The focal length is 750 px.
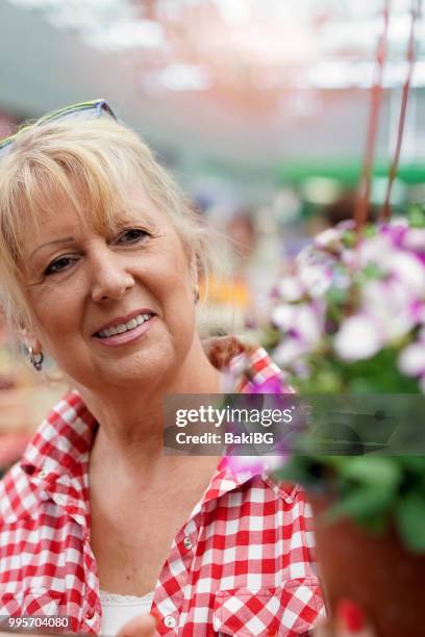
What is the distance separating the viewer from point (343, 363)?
1.69 ft

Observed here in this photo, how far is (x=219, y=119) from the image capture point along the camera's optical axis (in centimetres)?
621

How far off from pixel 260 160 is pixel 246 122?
4.06 feet

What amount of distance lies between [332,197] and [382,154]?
1.06m

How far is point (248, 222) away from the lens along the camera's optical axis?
387 cm

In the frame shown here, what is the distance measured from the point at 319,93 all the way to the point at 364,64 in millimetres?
2385

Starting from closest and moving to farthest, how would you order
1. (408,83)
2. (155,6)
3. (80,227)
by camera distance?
1. (408,83)
2. (80,227)
3. (155,6)

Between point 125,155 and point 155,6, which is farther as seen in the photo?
point 155,6

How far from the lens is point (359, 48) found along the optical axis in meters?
3.62

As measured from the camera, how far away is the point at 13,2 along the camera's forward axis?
3.36 m

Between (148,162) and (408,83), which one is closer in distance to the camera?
(408,83)

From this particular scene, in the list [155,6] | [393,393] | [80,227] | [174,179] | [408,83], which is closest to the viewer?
[393,393]

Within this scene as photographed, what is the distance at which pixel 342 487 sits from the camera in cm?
46

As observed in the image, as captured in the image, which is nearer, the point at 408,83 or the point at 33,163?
the point at 408,83

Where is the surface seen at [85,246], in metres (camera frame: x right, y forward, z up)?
(-0.14, 0.85, 0.08)

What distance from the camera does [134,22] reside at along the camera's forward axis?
3.62m

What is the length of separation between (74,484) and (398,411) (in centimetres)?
62

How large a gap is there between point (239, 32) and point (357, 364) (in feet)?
13.7

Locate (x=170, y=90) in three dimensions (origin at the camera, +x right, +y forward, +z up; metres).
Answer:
(-0.27, 4.85, 1.48)

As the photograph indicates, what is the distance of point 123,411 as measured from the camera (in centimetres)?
95

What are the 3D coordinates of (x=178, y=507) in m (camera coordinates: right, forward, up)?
(-0.04, 0.90, -0.23)

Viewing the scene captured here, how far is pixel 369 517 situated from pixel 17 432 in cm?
110

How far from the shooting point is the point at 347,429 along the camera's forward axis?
490 millimetres
